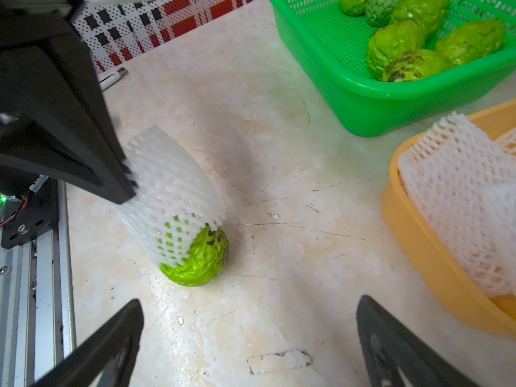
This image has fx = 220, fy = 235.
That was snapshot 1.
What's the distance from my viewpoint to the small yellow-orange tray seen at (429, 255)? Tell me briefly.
Approximately 18.6 cm.

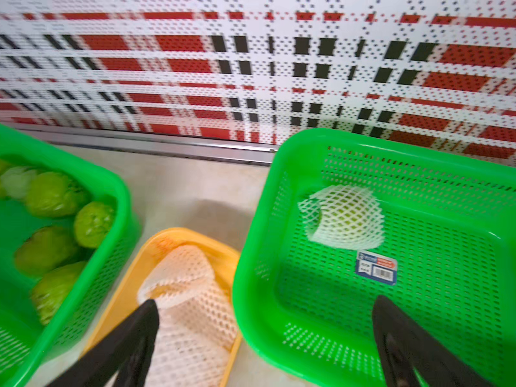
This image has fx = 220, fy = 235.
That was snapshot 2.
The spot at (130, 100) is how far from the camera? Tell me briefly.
Depth: 41.7 cm.

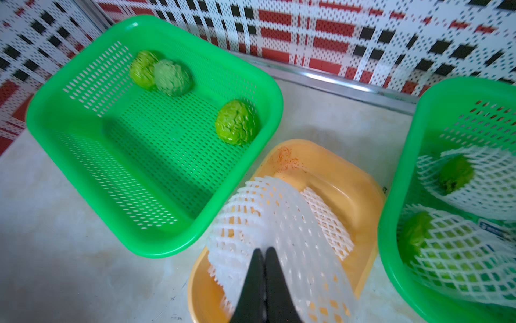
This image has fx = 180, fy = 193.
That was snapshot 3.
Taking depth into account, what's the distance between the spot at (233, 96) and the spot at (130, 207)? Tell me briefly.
Roughly 22.4 cm in a straight line.

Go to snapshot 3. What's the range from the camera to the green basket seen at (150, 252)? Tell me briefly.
It's about 19.6 cm away.

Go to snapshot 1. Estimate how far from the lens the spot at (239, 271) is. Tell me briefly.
It's about 23.5 cm away.

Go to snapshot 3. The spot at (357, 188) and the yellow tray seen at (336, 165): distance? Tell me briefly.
Best guess: 4.3 cm.

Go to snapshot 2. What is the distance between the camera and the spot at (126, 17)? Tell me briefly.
27.4 cm, roughly.

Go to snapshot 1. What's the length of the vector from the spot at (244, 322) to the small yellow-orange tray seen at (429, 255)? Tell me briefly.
That's roughly 17.0 cm.

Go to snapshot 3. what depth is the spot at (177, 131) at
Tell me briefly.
Close to 35.4 cm.

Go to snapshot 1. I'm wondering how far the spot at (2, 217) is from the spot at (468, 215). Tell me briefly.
About 54.6 cm apart.

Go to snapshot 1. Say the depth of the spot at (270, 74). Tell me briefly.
39.1 cm from the camera.

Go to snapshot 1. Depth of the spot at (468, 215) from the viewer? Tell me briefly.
19.2 cm or so.

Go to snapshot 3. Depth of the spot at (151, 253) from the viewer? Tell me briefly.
19.5 cm.

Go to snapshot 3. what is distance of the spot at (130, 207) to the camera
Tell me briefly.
Its depth is about 24.1 cm.

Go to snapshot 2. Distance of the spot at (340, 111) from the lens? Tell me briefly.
35.4 cm, roughly.

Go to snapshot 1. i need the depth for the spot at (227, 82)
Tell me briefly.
Depth: 39.6 cm.

